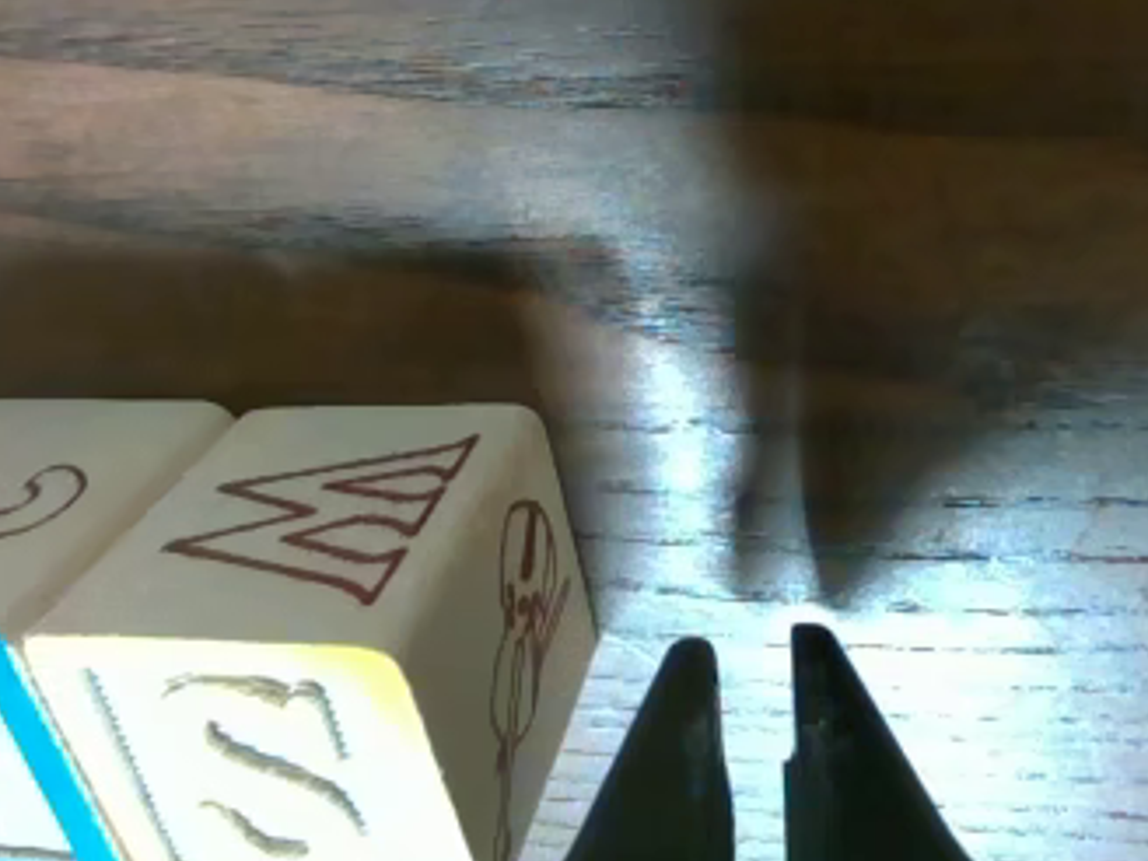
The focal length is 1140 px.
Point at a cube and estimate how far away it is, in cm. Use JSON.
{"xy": [309, 656], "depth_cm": 7.5}
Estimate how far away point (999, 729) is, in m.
0.11
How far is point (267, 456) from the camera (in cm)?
9.6
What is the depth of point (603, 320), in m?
0.09
